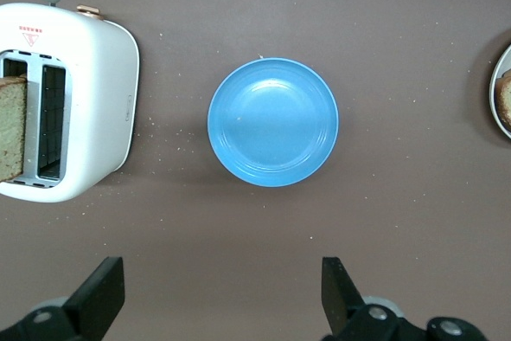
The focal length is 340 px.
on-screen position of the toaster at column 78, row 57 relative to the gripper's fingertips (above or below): above
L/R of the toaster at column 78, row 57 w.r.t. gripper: left
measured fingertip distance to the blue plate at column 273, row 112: 37.5 cm
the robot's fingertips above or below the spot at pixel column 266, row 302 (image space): above
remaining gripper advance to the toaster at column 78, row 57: 20.1 cm
